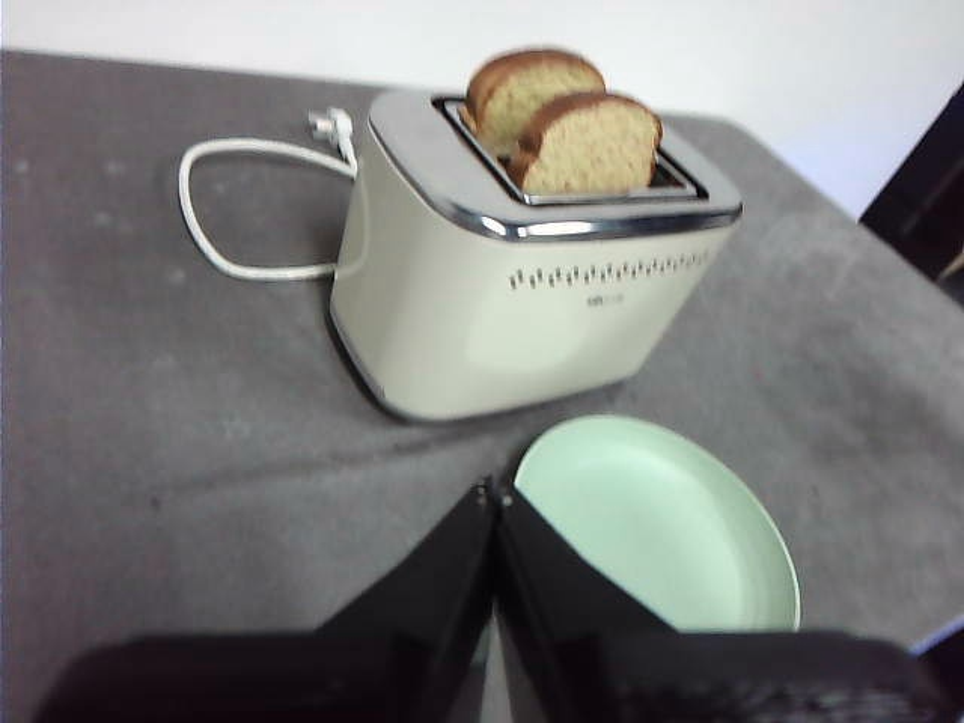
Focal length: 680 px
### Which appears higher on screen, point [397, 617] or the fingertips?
the fingertips

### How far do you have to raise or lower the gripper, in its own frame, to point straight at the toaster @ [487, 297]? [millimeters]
29 millimeters down

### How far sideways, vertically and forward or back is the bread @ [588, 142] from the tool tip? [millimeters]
56 millimeters right, 52 millimeters up and 309 millimeters forward

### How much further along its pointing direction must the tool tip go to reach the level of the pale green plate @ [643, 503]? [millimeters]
~303 millimeters

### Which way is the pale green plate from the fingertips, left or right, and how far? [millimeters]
107 millimeters right

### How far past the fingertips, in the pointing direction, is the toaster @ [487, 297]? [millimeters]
~259 millimeters

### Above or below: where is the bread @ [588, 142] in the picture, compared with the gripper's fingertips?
above

